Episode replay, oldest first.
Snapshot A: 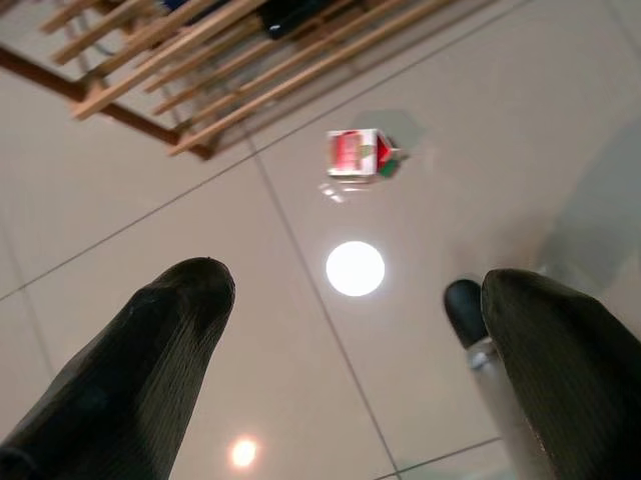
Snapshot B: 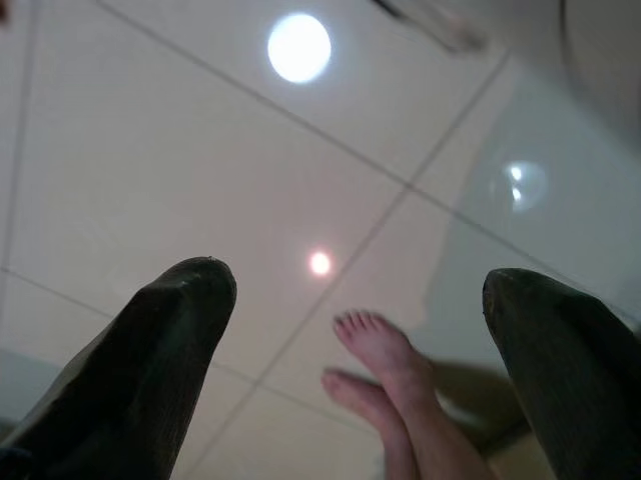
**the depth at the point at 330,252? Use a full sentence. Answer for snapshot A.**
The estimated depth of the point at 330,252 from the camera is 71.4 cm.

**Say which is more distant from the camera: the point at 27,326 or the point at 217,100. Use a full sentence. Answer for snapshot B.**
Comparing how far the point at 27,326 and the point at 217,100 are from the camera, the farther is the point at 27,326.

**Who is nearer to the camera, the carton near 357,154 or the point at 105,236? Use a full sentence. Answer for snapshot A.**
Looking at the carton near 357,154 and the point at 105,236, the camera sits closer to the carton near 357,154.

